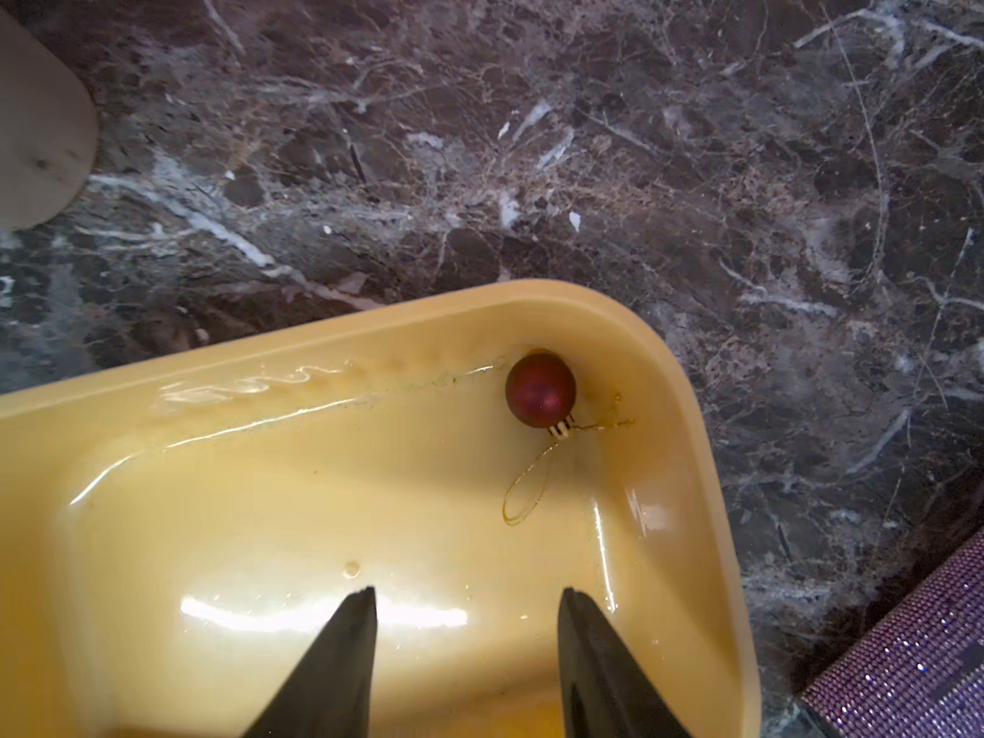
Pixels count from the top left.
<question>How wide does the hand have to open to take the dark-red ball?
(A) 0.054 m
(B) 0.038 m
(C) 0.077 m
(D) 0.027 m</question>
<answer>(D)</answer>
<question>Let me know the depth of the yellow tray.
(A) 0.163 m
(B) 0.081 m
(C) 0.020 m
(D) 0.040 m</question>
<answer>(A)</answer>
<question>Camera-to-dark-red ball range?
(A) 0.333 m
(B) 0.707 m
(C) 0.157 m</question>
<answer>(C)</answer>
